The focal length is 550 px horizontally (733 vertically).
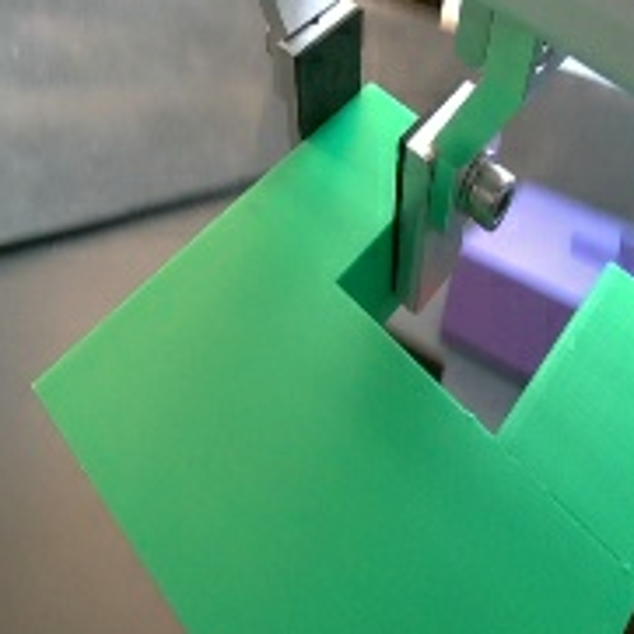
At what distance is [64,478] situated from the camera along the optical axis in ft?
0.744

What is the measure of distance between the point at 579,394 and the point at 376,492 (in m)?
0.043

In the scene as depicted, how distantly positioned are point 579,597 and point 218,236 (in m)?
0.090

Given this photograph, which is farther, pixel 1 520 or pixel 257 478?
pixel 1 520

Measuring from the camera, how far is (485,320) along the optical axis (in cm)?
37.0

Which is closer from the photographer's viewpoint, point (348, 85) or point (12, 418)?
point (348, 85)

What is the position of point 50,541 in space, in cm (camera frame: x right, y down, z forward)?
(-9.8, 6.2, 20.3)

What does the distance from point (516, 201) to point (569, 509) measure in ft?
1.455

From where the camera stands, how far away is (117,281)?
0.356 meters

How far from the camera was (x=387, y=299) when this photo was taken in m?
0.139

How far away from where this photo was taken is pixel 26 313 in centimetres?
31.0

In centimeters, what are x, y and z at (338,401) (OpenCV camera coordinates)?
(0.4, 1.2, 10.4)

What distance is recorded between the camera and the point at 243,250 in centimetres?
12.3

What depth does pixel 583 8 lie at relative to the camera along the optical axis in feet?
0.212

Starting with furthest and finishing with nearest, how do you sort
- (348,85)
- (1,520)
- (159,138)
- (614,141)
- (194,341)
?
1. (614,141)
2. (159,138)
3. (1,520)
4. (348,85)
5. (194,341)

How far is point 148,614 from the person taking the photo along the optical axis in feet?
0.619

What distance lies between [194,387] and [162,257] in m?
0.303

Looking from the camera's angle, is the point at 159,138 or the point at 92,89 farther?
the point at 159,138

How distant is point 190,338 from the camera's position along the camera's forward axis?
11.3cm

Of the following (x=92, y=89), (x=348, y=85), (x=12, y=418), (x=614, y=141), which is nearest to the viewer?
(x=348, y=85)

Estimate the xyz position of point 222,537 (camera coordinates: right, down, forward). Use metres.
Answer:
(-0.016, 0.029, 0.094)

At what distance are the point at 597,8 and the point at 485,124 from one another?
41 mm

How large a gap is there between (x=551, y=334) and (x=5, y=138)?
36.9cm
